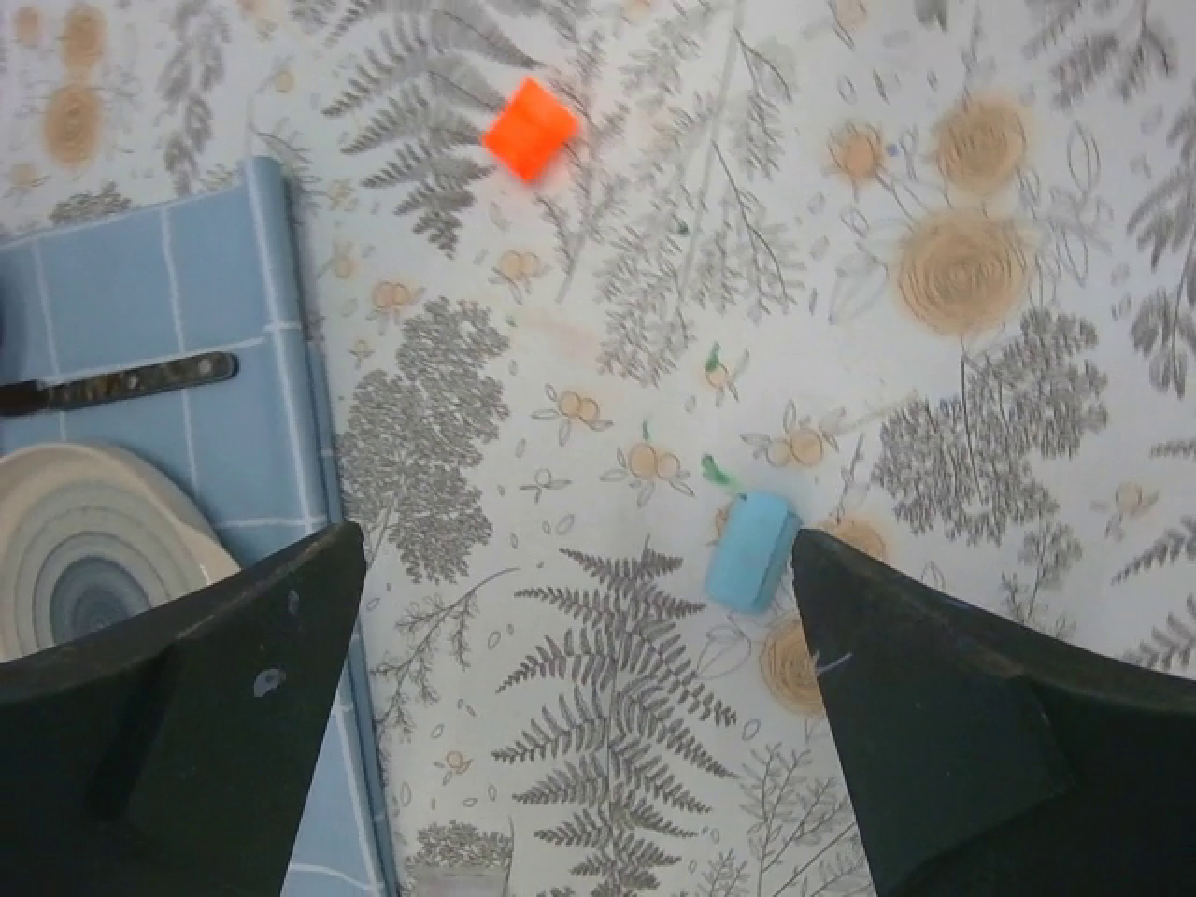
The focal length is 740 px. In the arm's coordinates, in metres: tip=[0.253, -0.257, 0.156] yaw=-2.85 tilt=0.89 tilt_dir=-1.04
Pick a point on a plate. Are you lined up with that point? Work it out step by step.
Plate: pixel (105, 542)
Where the gripper would land if lowered vertically: (685, 495)
Offset right in the image ≈ -0.281 m
Offset up in the image ≈ -0.028 m
Image right, in the arm's axes = (cos(yaw), sin(yaw)) = (cos(-2.85), sin(-2.85)) = (-0.958, -0.287)
Image up, in the arm's axes = (-sin(yaw), cos(yaw)) = (0.287, -0.958)
Move = offset right · image right + offset up · image up = -0.281 · (-0.958, -0.287) + (-0.028) · (0.287, -0.958) = (0.261, 0.107) m
New position = tip + move = (0.253, -0.257) + (0.261, 0.107) = (0.514, -0.150) m
Length of the move = √(0.261² + 0.107²) = 0.282 m
Lined up (within 0.02 m)? 0.282 ≥ 0.02, so no
